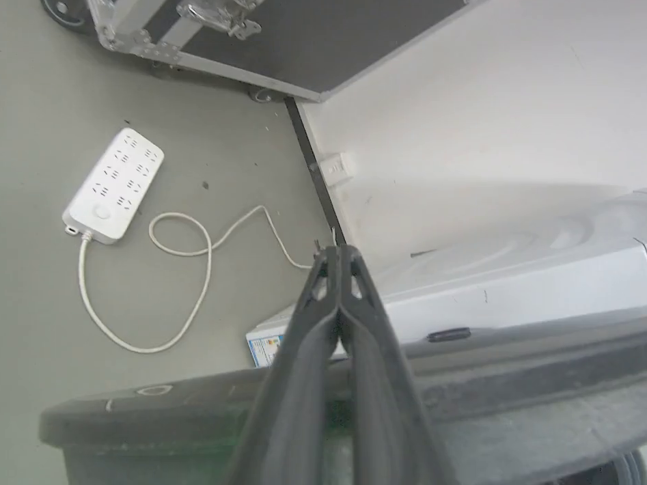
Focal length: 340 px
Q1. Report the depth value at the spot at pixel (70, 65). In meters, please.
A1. 0.698 m

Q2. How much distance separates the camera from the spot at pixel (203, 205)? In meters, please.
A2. 0.845 m

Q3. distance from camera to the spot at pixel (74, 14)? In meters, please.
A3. 0.715 m

